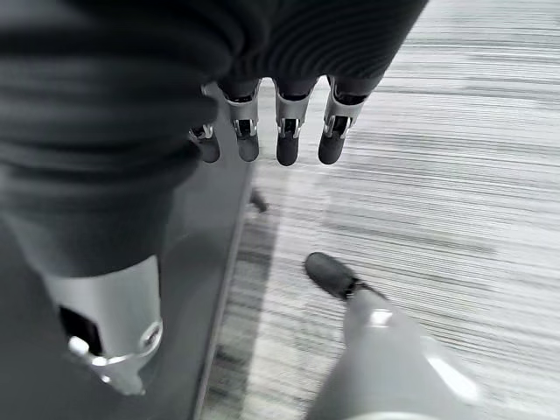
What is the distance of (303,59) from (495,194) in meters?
0.615

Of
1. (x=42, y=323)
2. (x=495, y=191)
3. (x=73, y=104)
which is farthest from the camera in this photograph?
(x=495, y=191)

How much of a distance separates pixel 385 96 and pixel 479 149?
216 millimetres

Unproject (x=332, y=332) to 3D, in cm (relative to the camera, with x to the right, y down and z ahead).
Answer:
(12.6, 21.0, 53.8)

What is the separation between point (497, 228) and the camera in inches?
20.14

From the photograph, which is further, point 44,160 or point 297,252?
point 297,252

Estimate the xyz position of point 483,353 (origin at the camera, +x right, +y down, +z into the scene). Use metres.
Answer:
(0.372, 0.224, 0.478)

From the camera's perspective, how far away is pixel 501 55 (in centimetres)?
57.3

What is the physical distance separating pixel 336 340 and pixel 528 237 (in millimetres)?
391

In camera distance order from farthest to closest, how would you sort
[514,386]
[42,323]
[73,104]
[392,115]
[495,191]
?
[392,115]
[495,191]
[514,386]
[42,323]
[73,104]

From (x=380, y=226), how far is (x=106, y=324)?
54.9 centimetres

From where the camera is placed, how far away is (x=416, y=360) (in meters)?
0.145

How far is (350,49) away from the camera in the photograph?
0.237 feet

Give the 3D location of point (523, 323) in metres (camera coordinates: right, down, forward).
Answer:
(0.439, 0.171, 0.474)

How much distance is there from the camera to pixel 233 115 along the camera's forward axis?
0.486 ft

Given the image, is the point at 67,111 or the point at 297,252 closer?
the point at 67,111

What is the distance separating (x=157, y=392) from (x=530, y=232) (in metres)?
0.638

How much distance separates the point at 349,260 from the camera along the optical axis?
558 mm

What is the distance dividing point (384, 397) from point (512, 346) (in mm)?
525

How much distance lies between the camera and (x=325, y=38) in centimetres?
6.7

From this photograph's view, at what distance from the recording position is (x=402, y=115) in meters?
0.597

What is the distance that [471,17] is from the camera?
604mm

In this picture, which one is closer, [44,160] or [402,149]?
[44,160]
